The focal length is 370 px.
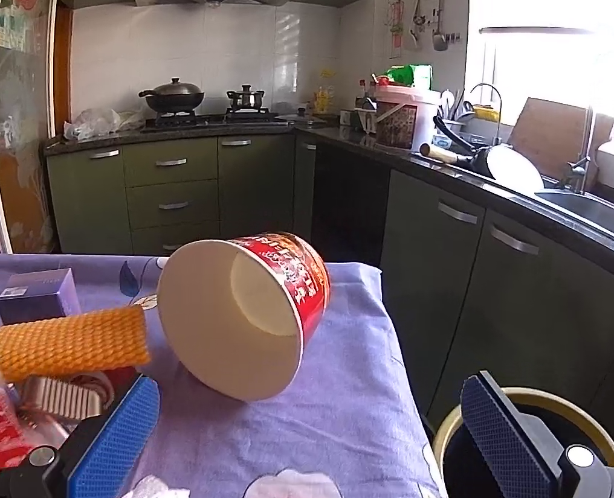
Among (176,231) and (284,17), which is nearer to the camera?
(176,231)

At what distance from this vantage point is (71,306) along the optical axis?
317 millimetres

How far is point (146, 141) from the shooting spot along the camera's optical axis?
1616 mm

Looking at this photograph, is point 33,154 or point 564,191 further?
point 33,154

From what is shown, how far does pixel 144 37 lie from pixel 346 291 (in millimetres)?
2173

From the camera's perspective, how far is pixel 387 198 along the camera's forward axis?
45.58 inches

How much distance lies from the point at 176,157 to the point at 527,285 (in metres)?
1.576

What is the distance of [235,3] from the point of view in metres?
1.939

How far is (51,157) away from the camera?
1.449m

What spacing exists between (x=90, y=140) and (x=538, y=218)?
179.8 centimetres

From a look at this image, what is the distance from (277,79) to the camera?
221.2 centimetres

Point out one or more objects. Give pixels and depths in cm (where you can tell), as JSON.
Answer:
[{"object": "sink", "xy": [611, 222], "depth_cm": 76.2}, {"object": "yellow-rimmed trash bin", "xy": [447, 439]}, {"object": "red bowl", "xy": [248, 312], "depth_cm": 35.9}]

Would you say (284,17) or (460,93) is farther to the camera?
(284,17)

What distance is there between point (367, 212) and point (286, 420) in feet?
3.488

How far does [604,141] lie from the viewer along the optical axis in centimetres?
86.4

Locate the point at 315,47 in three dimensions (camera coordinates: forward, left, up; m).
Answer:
(2.215, -0.059, 1.339)

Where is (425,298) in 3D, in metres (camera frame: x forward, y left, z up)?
(1.018, -0.338, -0.137)

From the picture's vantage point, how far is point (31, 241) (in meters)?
1.291
